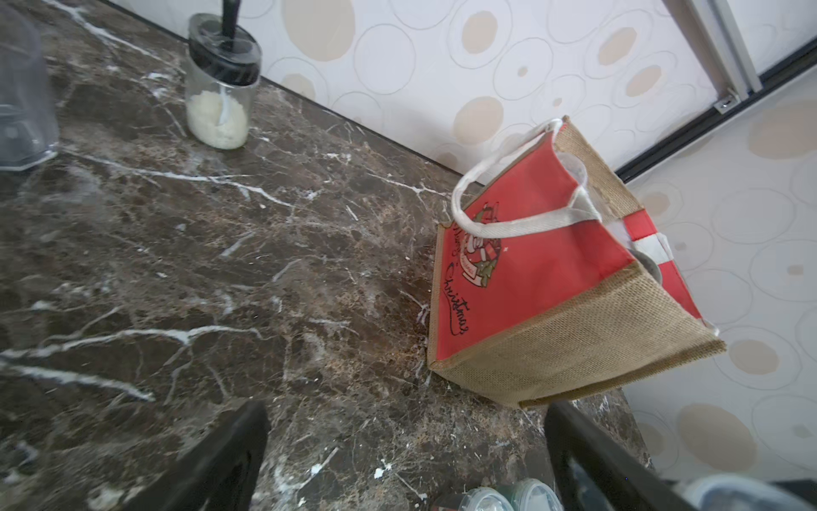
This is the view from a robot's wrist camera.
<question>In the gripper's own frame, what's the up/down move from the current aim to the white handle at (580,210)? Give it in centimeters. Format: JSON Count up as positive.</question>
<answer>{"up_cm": 1.0}</answer>
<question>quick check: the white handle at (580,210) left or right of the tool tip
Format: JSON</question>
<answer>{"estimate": "right"}</answer>
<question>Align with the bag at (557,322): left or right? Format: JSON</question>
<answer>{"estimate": "right"}</answer>
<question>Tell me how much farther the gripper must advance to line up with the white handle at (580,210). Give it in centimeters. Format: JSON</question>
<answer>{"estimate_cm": 17.2}</answer>
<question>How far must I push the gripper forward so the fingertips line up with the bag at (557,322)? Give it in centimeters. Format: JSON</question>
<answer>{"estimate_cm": 14.6}</answer>
